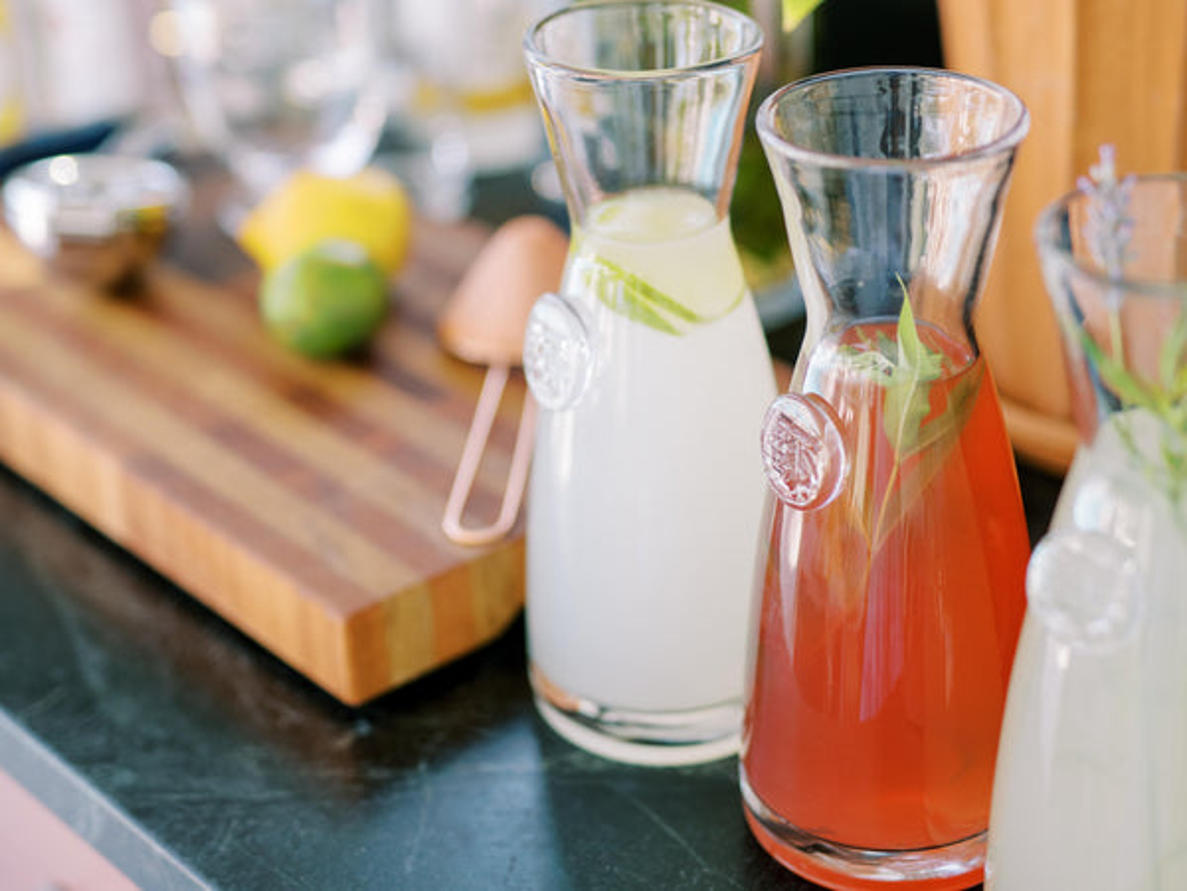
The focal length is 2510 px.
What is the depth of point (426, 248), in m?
1.199
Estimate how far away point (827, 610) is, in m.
0.758
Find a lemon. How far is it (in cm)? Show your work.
Pixel: (331, 218)
Endpoints: (240, 226), (410, 210)
Apparent size = sqrt((410 - 240)^2 + (226 - 210)^2) = 171 px
True size: about 7.8 cm
Distance = focal length * true size / apparent size = 2510 * 7.8 / 171 = 114.5 cm
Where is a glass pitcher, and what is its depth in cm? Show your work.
Pixel: (885, 486)
Endpoints: (867, 884), (897, 70)
Apparent size = sqrt((897 - 867)^2 + (884 - 70)^2) = 815 px
True size: about 24.3 cm
Distance = focal length * true size / apparent size = 2510 * 24.3 / 815 = 74.8 cm
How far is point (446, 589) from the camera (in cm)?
91.8
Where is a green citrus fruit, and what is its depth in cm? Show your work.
Pixel: (325, 299)
Endpoints: (264, 317), (384, 280)
Apparent size = sqrt((384 - 264)^2 + (317 - 280)^2) = 126 px
True size: about 5.5 cm
Distance = focal length * true size / apparent size = 2510 * 5.5 / 126 = 109.6 cm
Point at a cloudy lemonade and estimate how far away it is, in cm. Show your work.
Pixel: (651, 470)
Endpoints: (632, 711), (671, 189)
Apparent size = sqrt((671 - 632)^2 + (711 - 189)^2) = 523 px
True size: about 17.3 cm
Distance = focal length * true size / apparent size = 2510 * 17.3 / 523 = 83.0 cm
